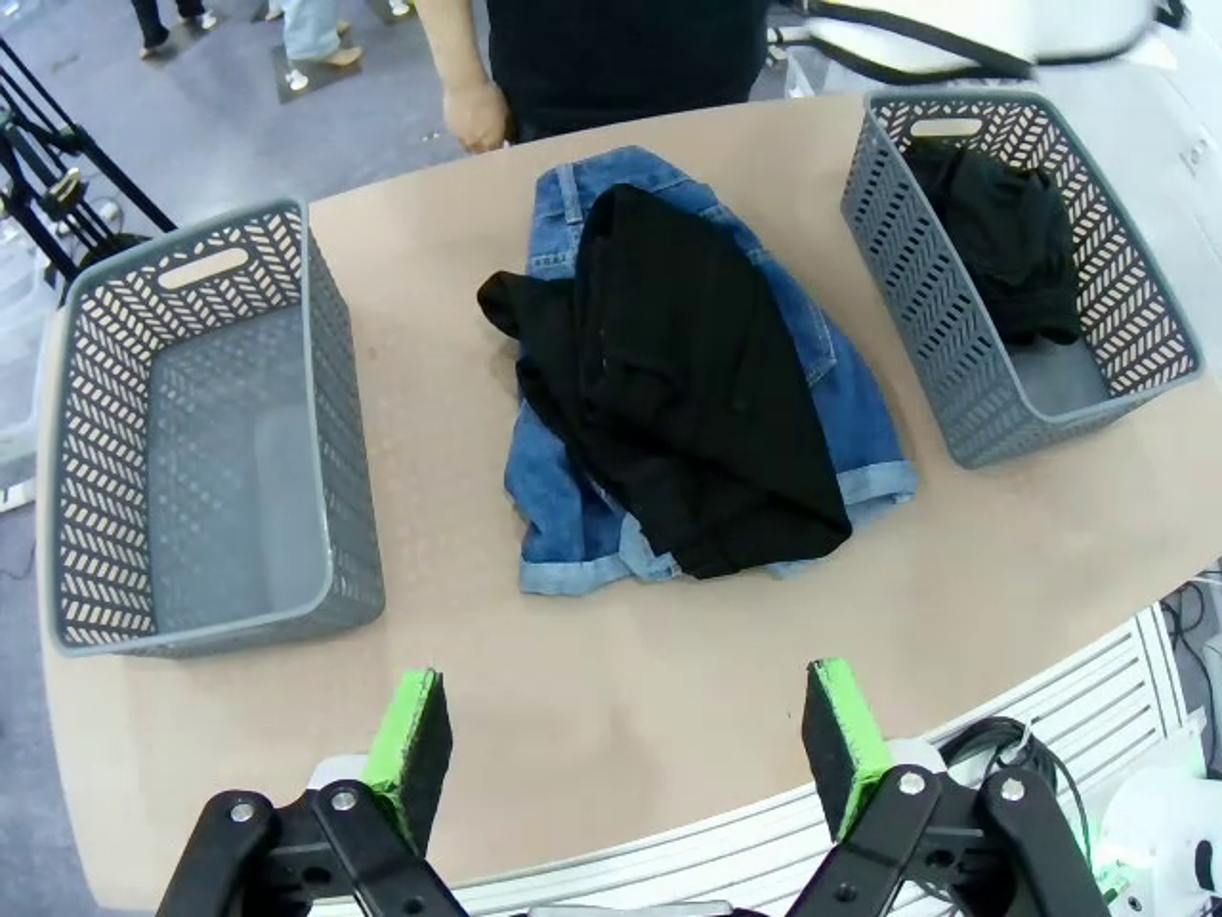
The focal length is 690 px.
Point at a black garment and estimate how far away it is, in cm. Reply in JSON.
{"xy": [659, 363], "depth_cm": 42.9}
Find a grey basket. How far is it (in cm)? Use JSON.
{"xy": [1003, 405], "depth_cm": 41.4}
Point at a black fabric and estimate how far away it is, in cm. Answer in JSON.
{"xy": [1003, 214], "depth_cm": 43.5}
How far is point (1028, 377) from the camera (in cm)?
52.9
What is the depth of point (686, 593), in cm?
47.5
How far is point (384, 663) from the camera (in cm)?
45.7
